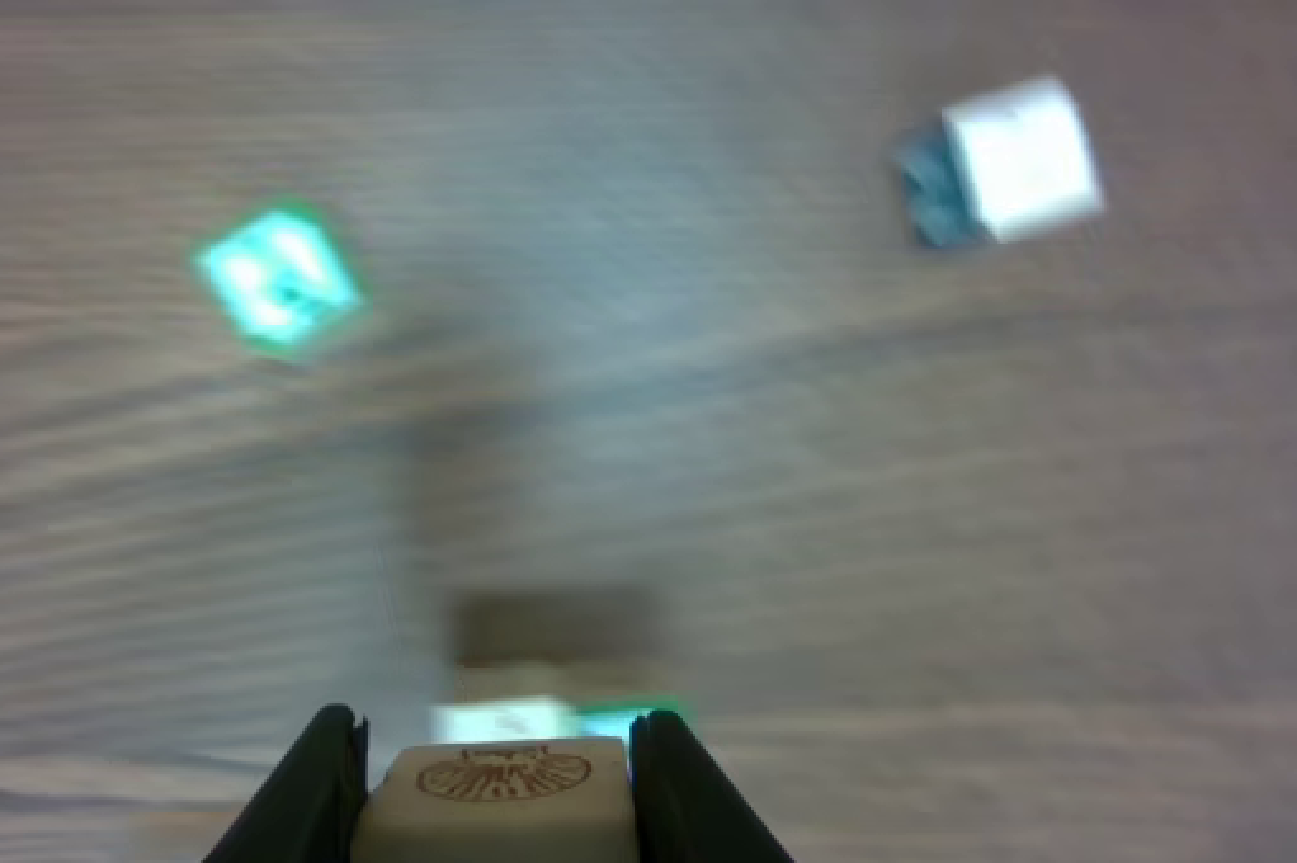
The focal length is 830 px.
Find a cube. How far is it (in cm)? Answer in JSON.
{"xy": [498, 823], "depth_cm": 7.7}
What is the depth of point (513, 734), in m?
0.207
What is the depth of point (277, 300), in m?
0.196
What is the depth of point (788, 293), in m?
0.232
